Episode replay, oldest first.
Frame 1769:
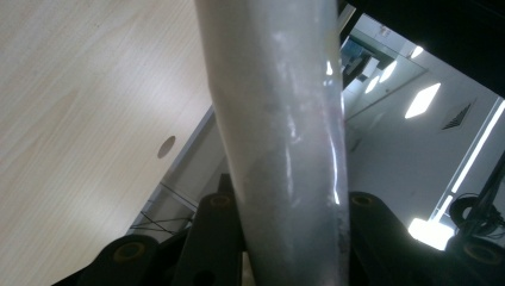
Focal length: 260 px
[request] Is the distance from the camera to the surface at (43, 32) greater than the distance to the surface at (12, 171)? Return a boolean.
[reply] false
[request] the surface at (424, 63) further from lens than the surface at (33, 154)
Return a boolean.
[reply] true
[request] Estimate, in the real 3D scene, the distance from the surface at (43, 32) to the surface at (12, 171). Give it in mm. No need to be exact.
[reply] 119 mm
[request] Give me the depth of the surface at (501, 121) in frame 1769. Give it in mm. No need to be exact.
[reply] 2186 mm
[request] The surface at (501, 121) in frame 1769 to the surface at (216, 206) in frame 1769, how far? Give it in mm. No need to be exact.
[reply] 3001 mm
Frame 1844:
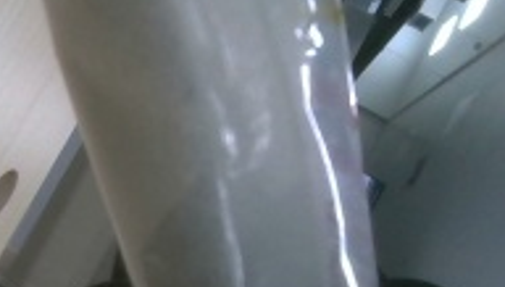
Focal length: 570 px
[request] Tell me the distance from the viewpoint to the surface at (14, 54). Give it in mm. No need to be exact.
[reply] 375 mm
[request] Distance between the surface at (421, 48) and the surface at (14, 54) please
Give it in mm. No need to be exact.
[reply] 3839 mm
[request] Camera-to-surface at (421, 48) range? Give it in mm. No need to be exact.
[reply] 3959 mm
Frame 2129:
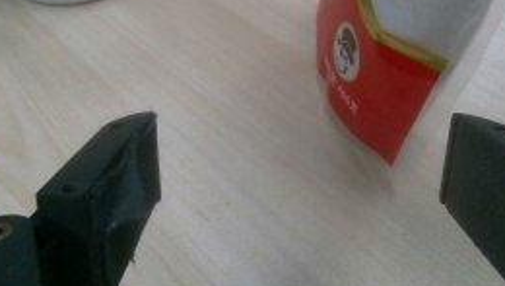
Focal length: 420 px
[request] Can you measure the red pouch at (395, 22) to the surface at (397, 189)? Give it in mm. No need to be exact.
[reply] 70 mm
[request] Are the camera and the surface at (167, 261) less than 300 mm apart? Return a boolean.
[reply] true
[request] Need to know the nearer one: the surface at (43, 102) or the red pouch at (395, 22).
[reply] the red pouch at (395, 22)
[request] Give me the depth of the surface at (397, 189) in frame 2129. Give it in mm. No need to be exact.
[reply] 165 mm
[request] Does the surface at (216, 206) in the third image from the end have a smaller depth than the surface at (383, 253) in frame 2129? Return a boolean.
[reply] true
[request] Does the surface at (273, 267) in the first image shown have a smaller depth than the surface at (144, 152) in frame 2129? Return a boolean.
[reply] true
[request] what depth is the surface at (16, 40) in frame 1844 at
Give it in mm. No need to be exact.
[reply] 368 mm
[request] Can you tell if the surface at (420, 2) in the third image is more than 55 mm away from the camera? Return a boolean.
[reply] true
